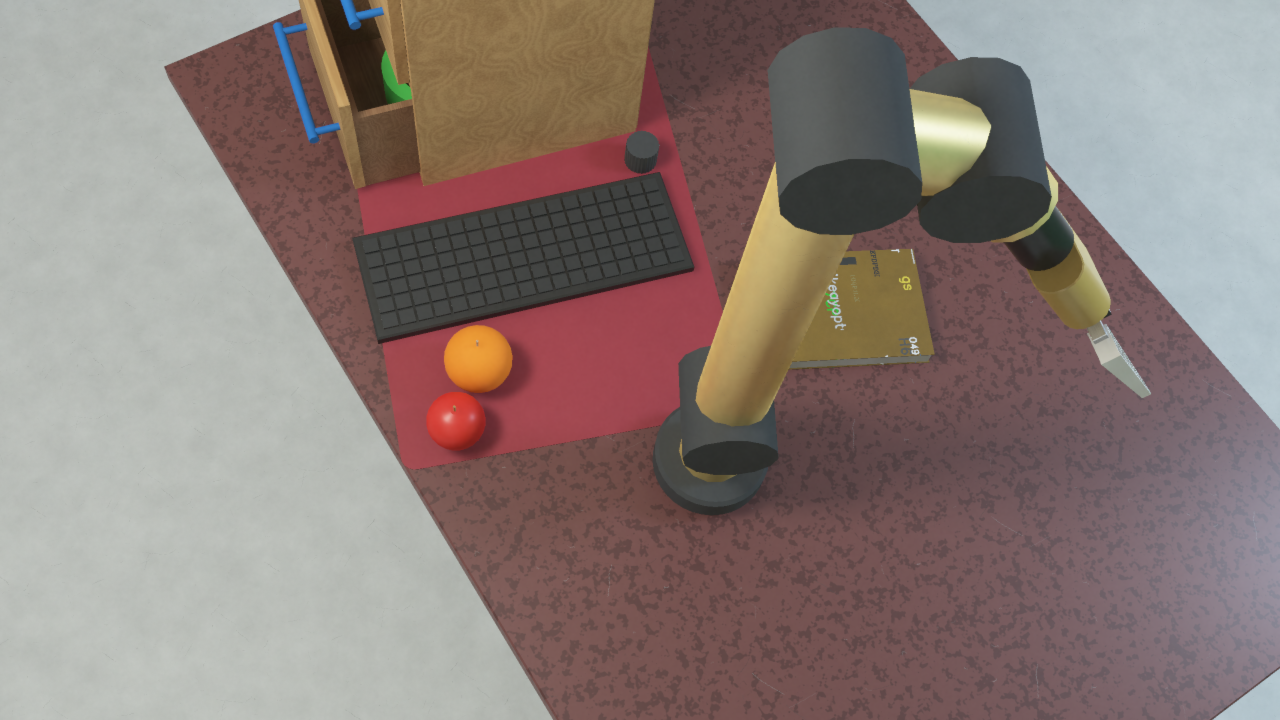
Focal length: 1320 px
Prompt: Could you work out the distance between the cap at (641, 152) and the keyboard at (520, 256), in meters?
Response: 0.19m

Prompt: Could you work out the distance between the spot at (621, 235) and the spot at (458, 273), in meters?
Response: 0.19m

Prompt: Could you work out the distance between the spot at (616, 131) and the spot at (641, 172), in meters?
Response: 0.06m

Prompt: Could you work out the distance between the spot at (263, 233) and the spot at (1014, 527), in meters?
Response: 0.88m

